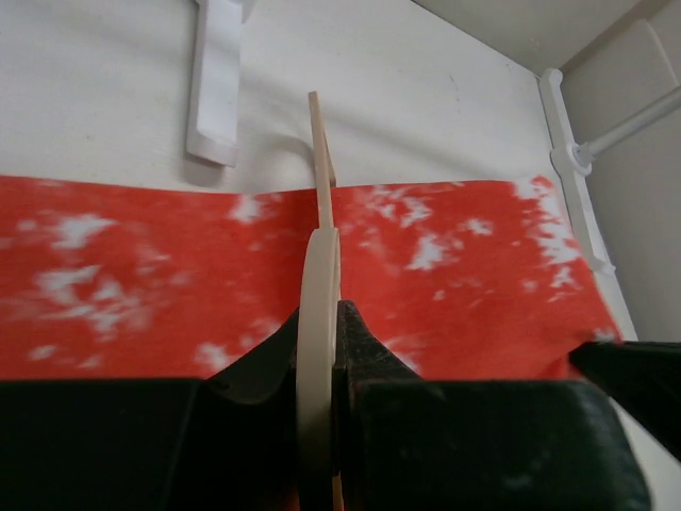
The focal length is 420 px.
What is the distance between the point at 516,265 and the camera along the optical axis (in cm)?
25.4

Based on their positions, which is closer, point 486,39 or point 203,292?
point 203,292

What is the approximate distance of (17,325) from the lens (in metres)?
0.19

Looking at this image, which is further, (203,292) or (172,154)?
(172,154)

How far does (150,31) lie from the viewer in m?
0.31

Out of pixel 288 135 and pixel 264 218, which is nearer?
pixel 264 218

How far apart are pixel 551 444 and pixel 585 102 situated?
836 millimetres

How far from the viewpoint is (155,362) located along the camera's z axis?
0.674ft

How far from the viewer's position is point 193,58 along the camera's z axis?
32.1 centimetres

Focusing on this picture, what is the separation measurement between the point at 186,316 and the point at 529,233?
8.28 inches

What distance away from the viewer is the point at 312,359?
0.272ft

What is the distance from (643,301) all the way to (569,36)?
44.0cm

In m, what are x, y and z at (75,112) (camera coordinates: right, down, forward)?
(-0.167, -0.093, 0.256)

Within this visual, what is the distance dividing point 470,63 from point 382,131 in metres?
0.26

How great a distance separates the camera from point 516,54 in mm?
698

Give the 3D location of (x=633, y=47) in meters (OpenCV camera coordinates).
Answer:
(0.462, -0.341, 0.656)

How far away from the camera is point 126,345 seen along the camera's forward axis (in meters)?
0.20

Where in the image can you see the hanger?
(319, 261)
